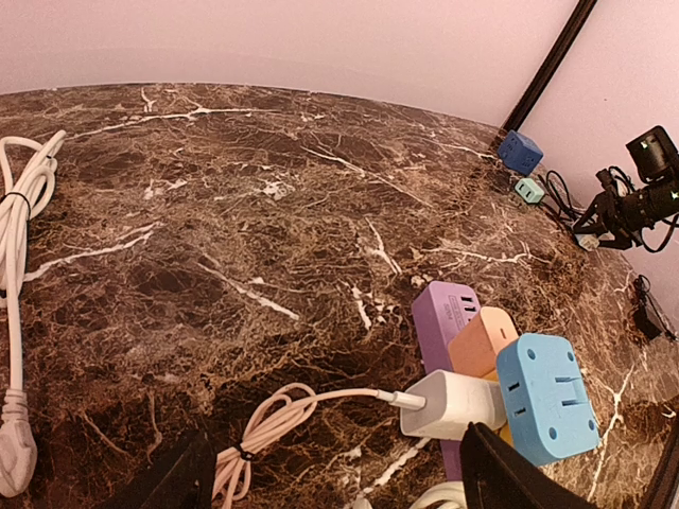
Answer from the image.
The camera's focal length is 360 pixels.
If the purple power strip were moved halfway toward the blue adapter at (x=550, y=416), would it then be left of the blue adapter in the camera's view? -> yes
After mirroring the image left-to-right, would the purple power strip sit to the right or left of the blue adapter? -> right
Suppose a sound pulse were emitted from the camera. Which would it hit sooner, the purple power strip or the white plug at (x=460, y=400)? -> the white plug
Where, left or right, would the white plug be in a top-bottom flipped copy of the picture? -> right
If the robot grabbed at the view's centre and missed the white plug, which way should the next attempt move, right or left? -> right
